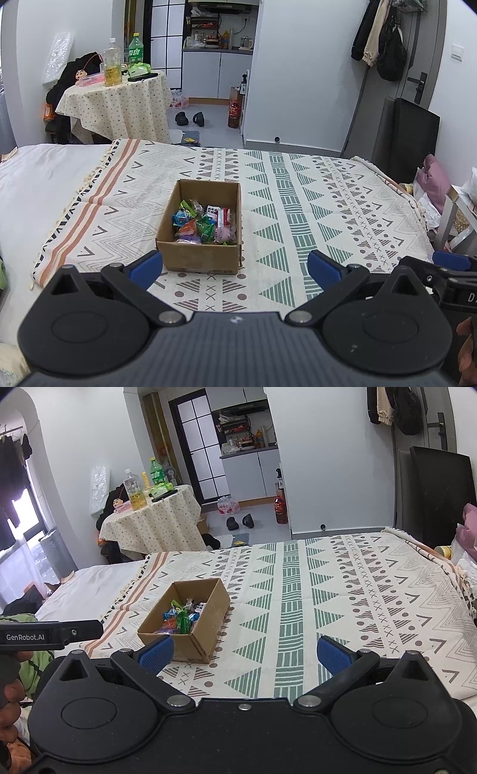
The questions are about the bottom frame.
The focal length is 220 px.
The range from the camera to the box at (185, 621) is 1.6 ft.
Between the spot at (373, 660) and the spot at (190, 468), the one that comes first in depth is the spot at (373, 660).
Given the spot at (149, 566) and the spot at (191, 415), the farther one from the lens is the spot at (191, 415).
Of the spot at (165, 469) and the spot at (302, 541), the one farther from the camera is the spot at (165, 469).
The camera is separated from the spot at (73, 565) by 5.5 ft.
